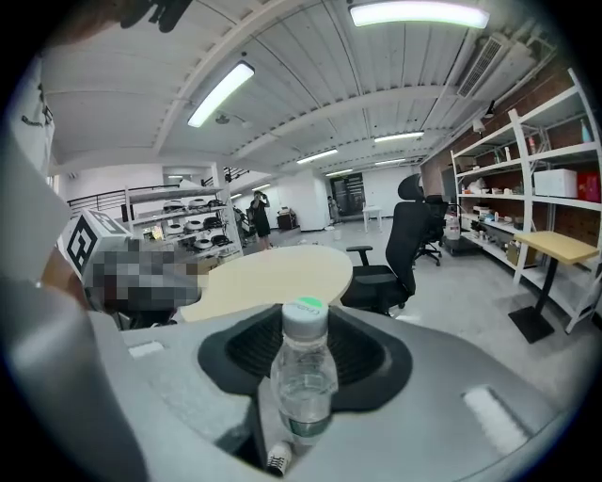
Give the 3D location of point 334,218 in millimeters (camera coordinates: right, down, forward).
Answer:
(1123, -784, 5513)

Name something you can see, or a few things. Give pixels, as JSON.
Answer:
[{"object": "bottle", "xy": [304, 377]}]

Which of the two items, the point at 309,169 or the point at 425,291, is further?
the point at 309,169

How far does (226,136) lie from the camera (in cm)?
226.0

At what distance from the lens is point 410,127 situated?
8.254ft

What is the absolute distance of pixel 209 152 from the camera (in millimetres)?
2594

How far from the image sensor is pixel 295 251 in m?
1.06

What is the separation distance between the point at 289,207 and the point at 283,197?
1.534 ft

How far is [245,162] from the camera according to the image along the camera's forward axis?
3529 millimetres

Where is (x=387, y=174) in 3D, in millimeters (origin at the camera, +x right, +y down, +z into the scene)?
(2993, -2367, 4586)

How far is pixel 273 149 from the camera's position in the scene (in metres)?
3.28

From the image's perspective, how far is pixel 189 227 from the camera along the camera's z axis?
2.08 metres

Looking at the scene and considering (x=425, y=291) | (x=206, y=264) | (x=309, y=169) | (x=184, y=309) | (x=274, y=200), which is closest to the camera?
(x=184, y=309)

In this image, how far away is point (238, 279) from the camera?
70.9 cm

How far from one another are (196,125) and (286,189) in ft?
13.38

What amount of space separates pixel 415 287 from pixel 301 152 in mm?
4244

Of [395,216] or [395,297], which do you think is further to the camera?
[395,216]

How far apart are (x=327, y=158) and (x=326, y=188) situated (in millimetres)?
1141
